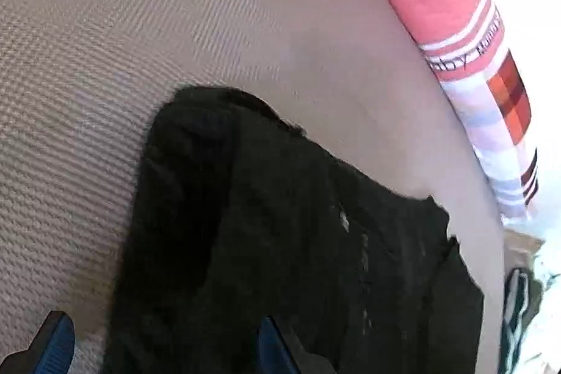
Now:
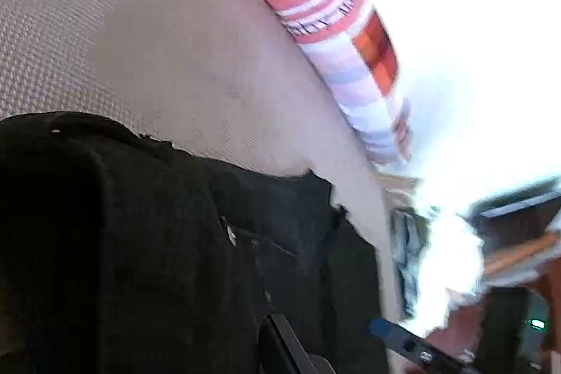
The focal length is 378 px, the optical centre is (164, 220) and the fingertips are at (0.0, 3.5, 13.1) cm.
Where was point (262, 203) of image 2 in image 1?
[378, 209]
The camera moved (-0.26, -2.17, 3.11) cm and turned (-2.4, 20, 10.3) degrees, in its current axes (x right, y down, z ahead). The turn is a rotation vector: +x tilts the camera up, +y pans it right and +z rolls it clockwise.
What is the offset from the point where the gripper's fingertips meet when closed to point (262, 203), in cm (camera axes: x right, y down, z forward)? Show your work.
In image 1: (378, 209)
Lens distortion: too large to triangulate
Depth ≈ 24.8 cm
Right of the camera ≈ 6.6 cm
Down from the camera ≈ -1.2 cm
From the fingertips = (right, down, depth) - fingertips = (6.6, -1.2, 24.8) - (0.0, 3.5, 13.1) = (6.6, -4.7, 11.7) cm
Is that point where the fingertips would close? no
